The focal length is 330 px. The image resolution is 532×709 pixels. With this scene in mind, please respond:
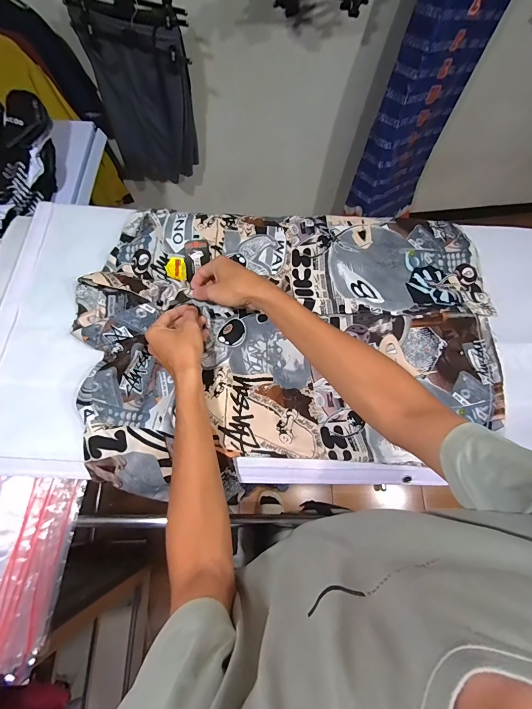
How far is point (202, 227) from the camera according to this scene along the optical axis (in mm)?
628

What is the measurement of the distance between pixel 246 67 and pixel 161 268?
1167 mm

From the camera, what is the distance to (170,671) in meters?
0.236

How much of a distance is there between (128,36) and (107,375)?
1.062 metres

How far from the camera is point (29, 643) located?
1.662ft

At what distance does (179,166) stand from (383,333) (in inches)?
46.29

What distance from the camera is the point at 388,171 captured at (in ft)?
4.544

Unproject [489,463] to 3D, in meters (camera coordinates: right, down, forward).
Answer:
(0.190, 0.093, 0.282)

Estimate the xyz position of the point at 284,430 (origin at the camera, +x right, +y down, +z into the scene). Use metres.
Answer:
(0.027, 0.113, 0.492)

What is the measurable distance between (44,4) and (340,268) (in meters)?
1.314

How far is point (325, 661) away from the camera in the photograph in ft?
0.681

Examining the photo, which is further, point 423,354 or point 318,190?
point 318,190

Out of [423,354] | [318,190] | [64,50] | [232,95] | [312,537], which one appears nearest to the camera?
[312,537]

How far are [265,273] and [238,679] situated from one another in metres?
0.526

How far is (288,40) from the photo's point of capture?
3.980 feet

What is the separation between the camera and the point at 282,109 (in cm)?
136.8

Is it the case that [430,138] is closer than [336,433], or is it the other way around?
[336,433]

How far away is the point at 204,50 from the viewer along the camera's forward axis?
120.4 cm

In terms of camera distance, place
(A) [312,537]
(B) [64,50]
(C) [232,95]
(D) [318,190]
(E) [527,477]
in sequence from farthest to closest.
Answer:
(D) [318,190] > (C) [232,95] > (B) [64,50] > (A) [312,537] > (E) [527,477]

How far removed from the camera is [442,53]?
1103mm

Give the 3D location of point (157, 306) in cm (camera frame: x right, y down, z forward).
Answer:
(-18.0, -7.9, 55.1)

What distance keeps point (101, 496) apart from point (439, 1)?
159.3cm
